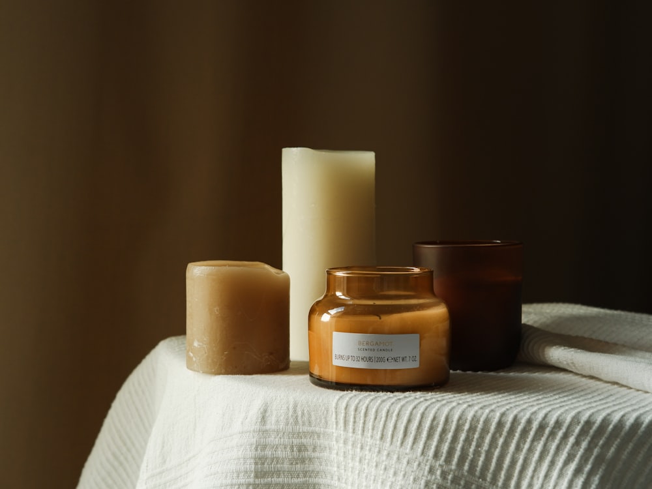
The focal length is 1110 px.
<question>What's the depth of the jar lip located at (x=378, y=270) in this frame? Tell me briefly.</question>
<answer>Approximately 68.7 centimetres.</answer>
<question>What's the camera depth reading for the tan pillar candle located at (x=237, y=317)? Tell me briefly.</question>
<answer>Depth: 71.8 centimetres.</answer>
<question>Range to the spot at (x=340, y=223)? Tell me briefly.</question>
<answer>Somewhere near 77.6 centimetres.</answer>
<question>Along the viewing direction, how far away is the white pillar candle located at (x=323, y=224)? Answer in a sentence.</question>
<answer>The white pillar candle located at (x=323, y=224) sits about 77.6 centimetres away.</answer>
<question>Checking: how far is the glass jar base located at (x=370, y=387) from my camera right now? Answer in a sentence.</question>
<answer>It's about 66.1 centimetres away.</answer>
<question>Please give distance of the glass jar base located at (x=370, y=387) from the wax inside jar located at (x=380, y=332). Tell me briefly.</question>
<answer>About 3.4 centimetres.</answer>
